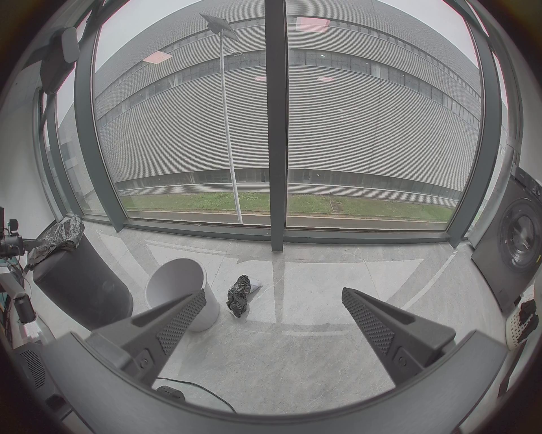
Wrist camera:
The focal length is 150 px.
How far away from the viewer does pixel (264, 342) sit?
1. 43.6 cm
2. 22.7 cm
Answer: 1.
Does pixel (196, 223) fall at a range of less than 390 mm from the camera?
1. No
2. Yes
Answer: 1.
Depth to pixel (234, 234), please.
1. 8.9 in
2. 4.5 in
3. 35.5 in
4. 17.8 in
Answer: 3.
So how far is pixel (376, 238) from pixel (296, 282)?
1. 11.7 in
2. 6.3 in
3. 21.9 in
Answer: 3.
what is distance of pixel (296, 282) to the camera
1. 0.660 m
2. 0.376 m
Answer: 1.
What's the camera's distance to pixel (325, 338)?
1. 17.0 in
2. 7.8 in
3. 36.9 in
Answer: 1.
